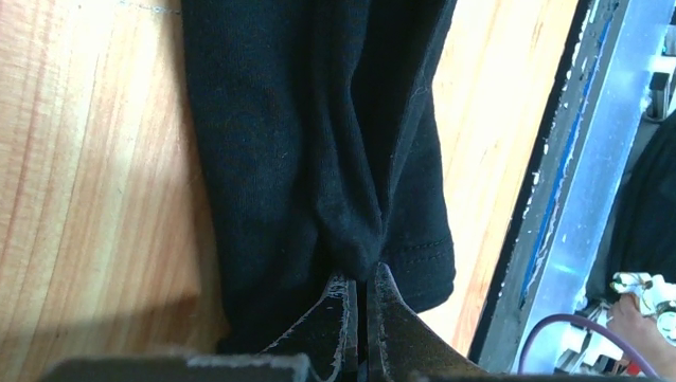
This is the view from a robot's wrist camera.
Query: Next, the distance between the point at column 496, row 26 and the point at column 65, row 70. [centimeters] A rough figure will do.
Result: 19 centimeters
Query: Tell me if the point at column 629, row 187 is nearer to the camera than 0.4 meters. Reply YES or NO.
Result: NO
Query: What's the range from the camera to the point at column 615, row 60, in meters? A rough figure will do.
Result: 0.45 meters
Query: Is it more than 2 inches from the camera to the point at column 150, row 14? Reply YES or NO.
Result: YES
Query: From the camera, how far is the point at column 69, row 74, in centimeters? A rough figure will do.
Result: 8 centimeters
